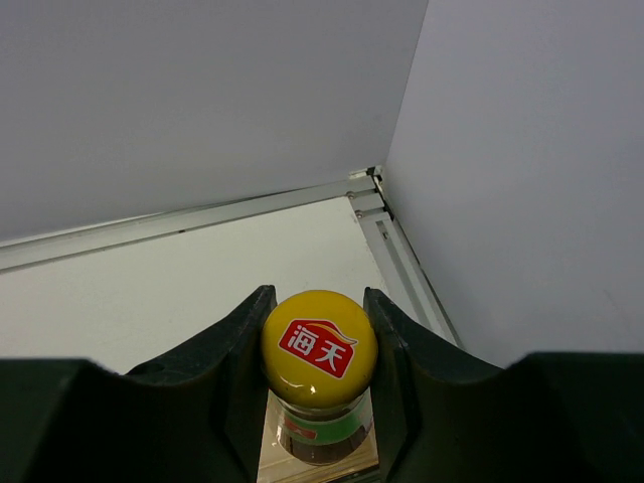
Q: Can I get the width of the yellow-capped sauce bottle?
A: Approx. 1.1in
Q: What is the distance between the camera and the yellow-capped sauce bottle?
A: Approx. 4.2in
